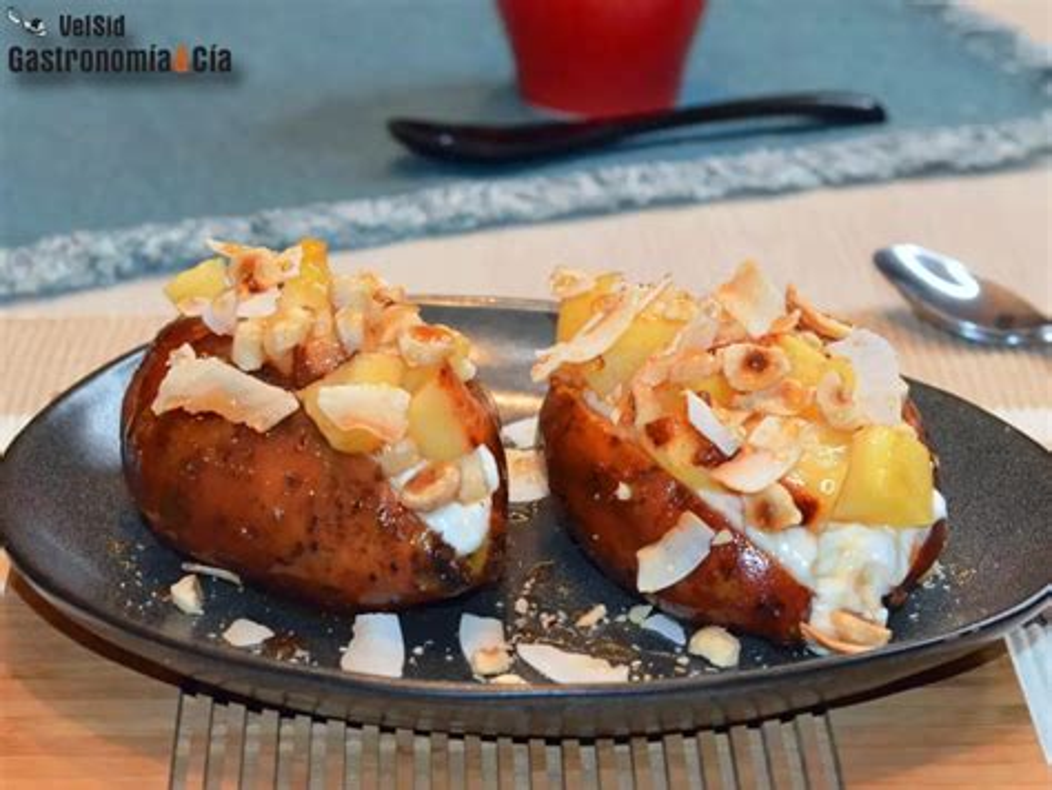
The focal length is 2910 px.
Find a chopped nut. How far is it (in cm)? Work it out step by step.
Location: (753, 367)
Opposite edges: (724, 367), (789, 365)
Size in pixels = √((789 - 724)² + (367 - 365)²) = 65 px
Actual size ≈ 1.4 cm
Depth = focal length · actual size / size in pixels = 2910 · 1.4 / 65 = 62.7 cm
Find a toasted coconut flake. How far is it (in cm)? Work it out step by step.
Location: (220, 391)
Opposite edges: (165, 378), (296, 409)
Size in pixels = √((296 - 165)² + (409 - 378)²) = 135 px
Actual size ≈ 3.0 cm
Depth = focal length · actual size / size in pixels = 2910 · 3.0 / 135 = 64.7 cm
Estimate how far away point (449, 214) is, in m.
0.940
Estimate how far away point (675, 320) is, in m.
0.662
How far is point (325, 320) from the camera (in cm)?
65.2
